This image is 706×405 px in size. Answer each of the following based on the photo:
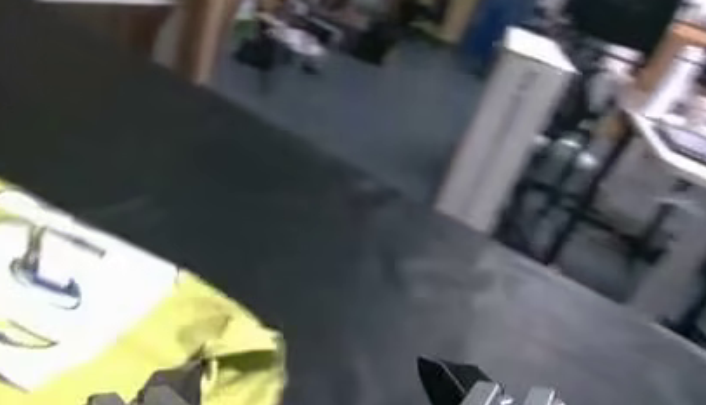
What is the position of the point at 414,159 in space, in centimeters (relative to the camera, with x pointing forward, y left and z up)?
(293.9, -29.7, 21.3)

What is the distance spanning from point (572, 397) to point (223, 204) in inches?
9.46

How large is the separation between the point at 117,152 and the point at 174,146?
48mm

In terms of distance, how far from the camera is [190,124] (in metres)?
0.471

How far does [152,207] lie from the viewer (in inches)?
13.54

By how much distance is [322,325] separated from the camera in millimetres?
305

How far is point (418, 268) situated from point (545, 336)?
0.089m

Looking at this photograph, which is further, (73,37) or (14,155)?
(73,37)

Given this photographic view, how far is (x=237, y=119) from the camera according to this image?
0.510 meters

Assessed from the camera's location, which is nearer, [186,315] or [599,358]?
[186,315]

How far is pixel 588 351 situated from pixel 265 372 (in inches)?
8.86

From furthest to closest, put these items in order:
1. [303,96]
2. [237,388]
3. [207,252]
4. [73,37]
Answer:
[303,96] > [73,37] > [207,252] > [237,388]

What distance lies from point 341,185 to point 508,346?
0.186 meters

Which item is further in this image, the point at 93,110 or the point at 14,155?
the point at 93,110

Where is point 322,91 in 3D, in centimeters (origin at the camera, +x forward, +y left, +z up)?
(340.6, 18.9, 64.7)

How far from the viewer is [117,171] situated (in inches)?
14.52

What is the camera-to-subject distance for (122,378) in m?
0.218

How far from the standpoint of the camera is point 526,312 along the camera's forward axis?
39.2 cm

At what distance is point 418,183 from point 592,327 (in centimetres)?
226.7

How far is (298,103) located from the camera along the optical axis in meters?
3.069

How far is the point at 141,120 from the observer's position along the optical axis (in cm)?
44.7

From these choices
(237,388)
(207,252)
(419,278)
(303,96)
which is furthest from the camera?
(303,96)

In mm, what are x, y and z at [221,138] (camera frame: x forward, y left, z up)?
(468, 109, 53)
